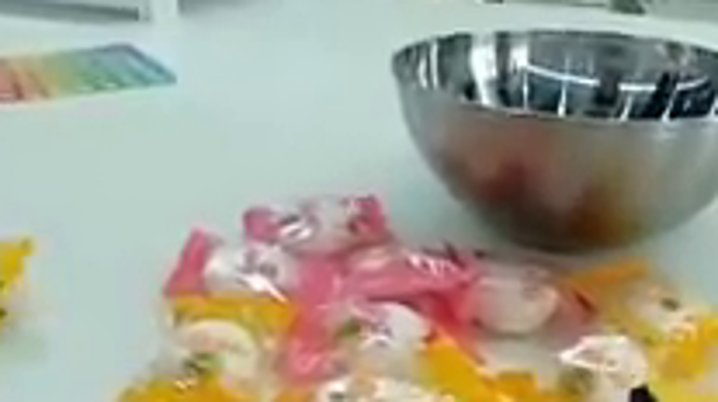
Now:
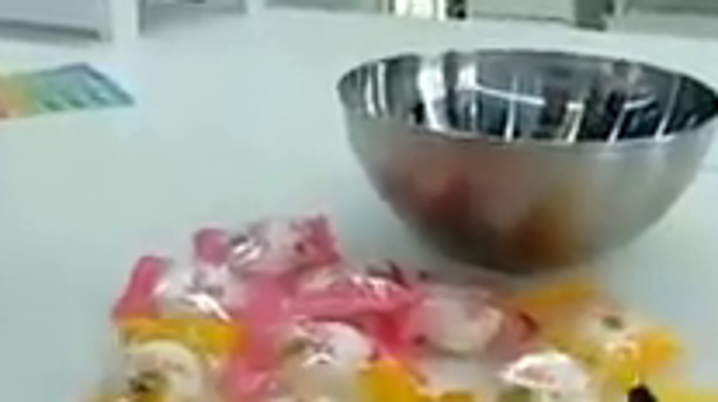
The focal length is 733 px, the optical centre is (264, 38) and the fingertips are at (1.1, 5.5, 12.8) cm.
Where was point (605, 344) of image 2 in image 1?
[662, 326]
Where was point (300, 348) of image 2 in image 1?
[356, 328]
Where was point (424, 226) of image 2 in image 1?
[480, 206]
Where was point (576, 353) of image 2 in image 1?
[634, 334]
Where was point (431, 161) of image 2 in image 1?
[487, 138]
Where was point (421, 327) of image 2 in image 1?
[477, 308]
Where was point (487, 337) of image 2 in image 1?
[544, 318]
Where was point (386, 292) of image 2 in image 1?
[442, 272]
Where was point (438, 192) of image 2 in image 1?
[494, 170]
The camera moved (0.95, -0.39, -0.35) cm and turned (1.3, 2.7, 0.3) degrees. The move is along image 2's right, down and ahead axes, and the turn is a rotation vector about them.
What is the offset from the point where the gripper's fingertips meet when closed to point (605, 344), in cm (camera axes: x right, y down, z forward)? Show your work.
Match in image 1: (662, 326)
Lens distortion: too large to triangulate
Depth by eye ≈ 23.9 cm
Right of the camera ≈ 12.9 cm
Down from the camera ≈ 11.6 cm
Offset = (right, down, depth) − fingertips = (12.9, 11.6, 23.9) − (1.1, 5.5, 12.8) = (11.8, 6.1, 11.1) cm
Between the fingers? no
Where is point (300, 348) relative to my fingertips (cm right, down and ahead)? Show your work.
Match in image 1: (356, 328)
Lens distortion: too large to triangulate
Depth by eye ≈ 25.7 cm
Right of the camera ≈ 1.3 cm
Down from the camera ≈ 11.6 cm
Offset = (right, down, depth) − fingertips = (1.3, 11.6, 25.7) − (1.1, 5.5, 12.8) = (0.2, 6.1, 12.9) cm
Between the fingers? no
